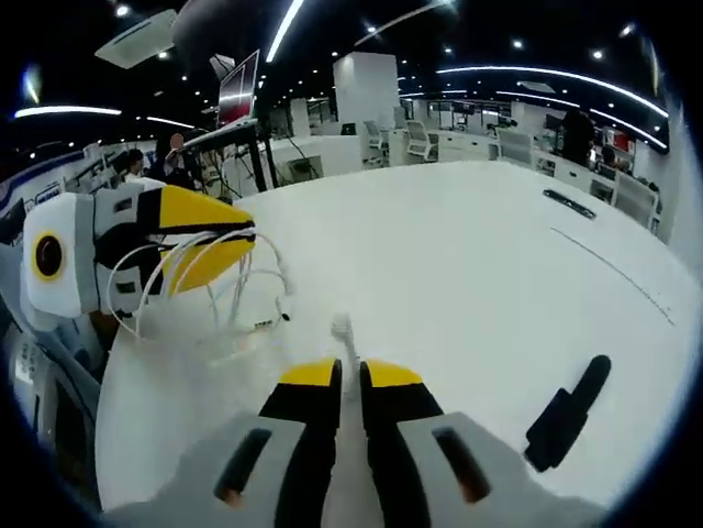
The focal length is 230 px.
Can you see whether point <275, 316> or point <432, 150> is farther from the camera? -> point <432, 150>
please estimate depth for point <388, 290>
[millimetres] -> about 182 mm
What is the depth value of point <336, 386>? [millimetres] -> about 92 mm
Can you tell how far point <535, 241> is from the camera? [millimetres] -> about 222 mm
